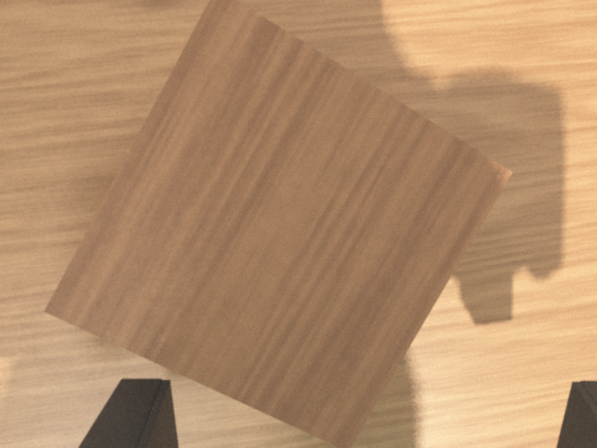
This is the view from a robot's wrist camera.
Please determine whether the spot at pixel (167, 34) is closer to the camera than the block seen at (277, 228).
Nope
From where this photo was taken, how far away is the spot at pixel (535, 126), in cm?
11.0 centimeters
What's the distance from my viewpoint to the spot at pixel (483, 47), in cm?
10.6 centimeters
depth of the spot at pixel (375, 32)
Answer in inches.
4.1 inches
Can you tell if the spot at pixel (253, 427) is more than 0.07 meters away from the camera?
Yep
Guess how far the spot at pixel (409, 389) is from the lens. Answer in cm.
11.6 centimeters
